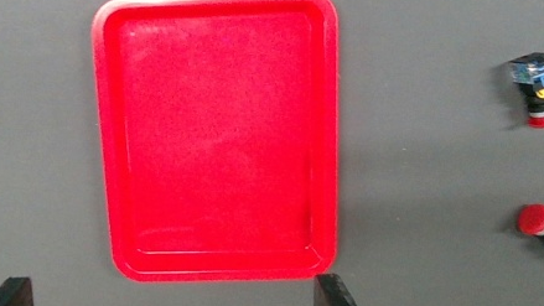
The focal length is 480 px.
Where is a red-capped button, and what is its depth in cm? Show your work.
Location: (537, 216)
Edge pixels: (527, 233), (541, 205)
Span in the image = sqrt((541 - 527)**2 + (233 - 205)**2) = 31 px
True span ~ 3.6 cm
Distance = focal length * true span / span in the image = 480 * 3.6 / 31 = 55.7 cm
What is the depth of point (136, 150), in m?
0.566
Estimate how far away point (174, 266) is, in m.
0.580
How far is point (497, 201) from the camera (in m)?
0.566
